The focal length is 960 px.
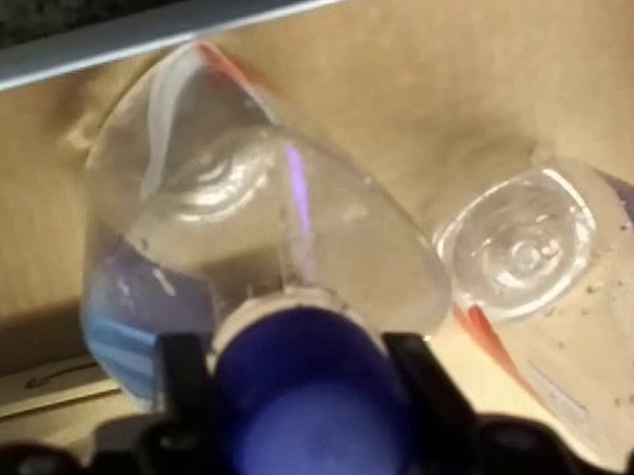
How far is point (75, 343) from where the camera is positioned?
0.326m

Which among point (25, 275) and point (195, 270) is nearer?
point (195, 270)

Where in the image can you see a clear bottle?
[223, 215]

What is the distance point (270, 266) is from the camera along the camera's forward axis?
0.612ft

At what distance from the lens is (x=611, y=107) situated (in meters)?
0.358

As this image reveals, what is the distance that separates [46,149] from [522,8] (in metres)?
0.160

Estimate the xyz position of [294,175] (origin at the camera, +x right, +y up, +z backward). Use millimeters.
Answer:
(-5, 12, -194)

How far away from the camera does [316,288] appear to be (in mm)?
183

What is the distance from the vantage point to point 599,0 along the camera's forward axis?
343mm

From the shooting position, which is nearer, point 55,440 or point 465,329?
point 55,440

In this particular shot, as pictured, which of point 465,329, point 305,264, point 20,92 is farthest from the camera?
point 465,329

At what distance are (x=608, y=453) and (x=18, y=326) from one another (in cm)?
18.5

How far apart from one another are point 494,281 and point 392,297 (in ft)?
0.396

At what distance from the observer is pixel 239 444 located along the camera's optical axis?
14.2cm

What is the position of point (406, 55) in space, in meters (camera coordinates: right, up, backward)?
(0.027, 0.059, -0.329)

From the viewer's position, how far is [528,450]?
132mm

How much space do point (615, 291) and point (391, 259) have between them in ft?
0.317

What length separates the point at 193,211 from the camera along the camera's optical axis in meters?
0.193
